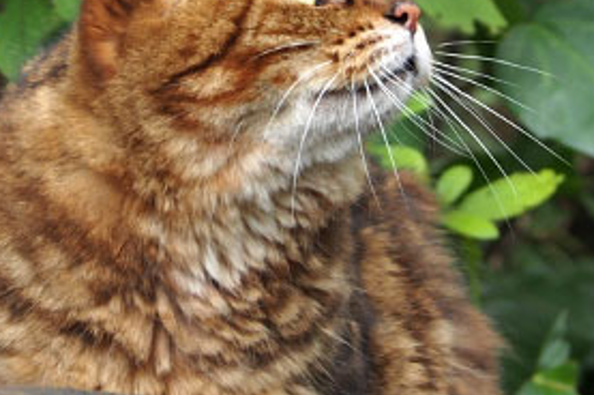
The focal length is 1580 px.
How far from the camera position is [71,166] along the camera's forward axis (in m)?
2.43

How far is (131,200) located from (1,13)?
899 mm

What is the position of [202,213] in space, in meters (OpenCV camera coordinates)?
(-0.14, 0.02, 2.37)

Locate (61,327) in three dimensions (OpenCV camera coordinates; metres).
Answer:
(-0.35, 0.19, 2.37)

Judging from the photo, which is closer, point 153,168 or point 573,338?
point 153,168

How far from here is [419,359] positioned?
270 cm

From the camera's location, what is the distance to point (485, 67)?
3.88m

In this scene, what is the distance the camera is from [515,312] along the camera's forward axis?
398cm

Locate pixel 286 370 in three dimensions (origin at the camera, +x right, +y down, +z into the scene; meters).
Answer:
(-0.02, 0.26, 2.40)

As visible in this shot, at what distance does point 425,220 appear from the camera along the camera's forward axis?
3.09 metres

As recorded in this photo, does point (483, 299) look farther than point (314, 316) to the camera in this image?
Yes

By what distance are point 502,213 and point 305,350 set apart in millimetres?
866

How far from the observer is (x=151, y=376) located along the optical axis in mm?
2349

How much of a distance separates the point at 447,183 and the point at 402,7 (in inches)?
33.5

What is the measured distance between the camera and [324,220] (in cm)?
246

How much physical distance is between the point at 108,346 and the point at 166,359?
3.5 inches

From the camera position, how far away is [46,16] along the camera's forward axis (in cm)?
309

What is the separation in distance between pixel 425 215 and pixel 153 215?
860mm

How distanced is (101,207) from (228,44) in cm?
31

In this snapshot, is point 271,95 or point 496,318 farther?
point 496,318

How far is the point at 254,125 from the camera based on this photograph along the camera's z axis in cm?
236
